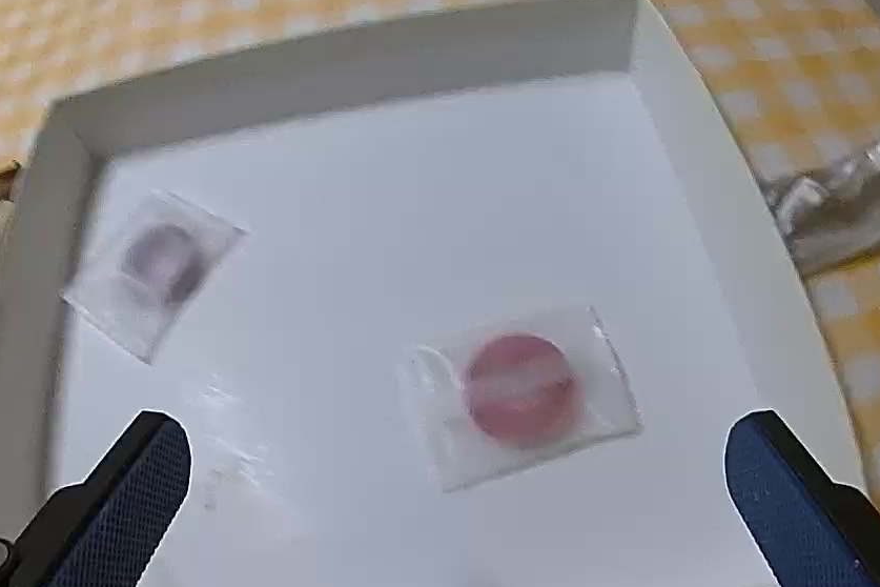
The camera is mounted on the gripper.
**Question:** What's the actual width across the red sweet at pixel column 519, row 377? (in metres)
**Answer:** 0.042 m

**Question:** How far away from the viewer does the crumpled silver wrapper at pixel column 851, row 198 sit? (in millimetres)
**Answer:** 252 mm

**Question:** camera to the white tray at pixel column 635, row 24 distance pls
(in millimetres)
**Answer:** 303 mm

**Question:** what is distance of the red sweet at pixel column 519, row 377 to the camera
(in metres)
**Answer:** 0.237 m

